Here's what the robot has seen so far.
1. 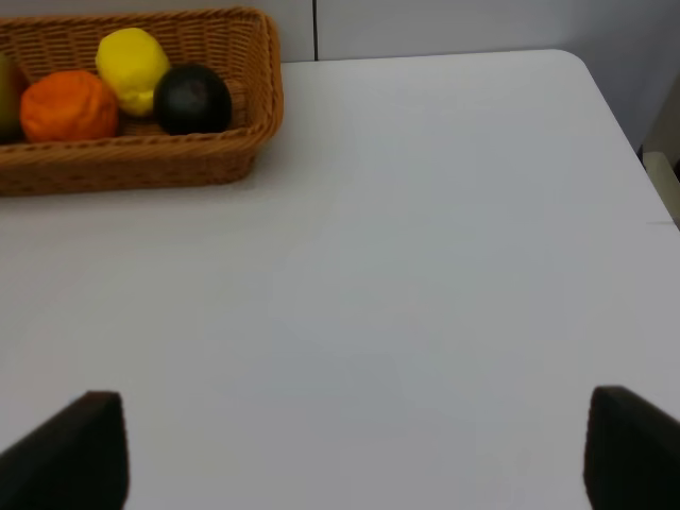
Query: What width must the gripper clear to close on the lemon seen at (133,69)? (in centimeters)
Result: Something like 5.5 cm.
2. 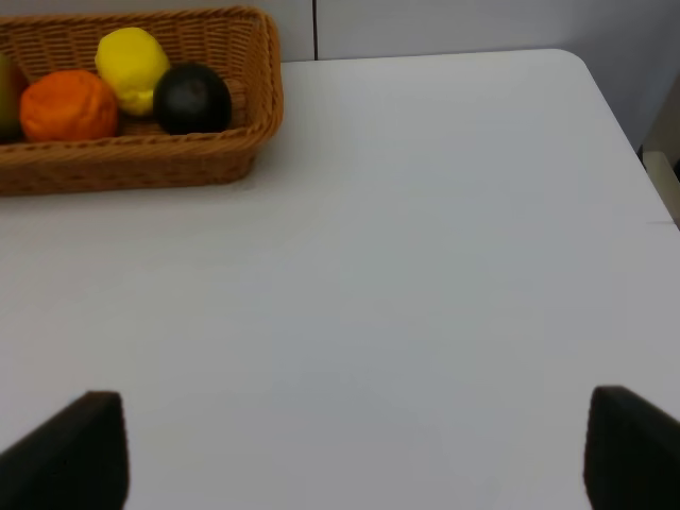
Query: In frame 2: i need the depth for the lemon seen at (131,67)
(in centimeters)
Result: The camera is 52.9 cm from the lemon seen at (131,67).
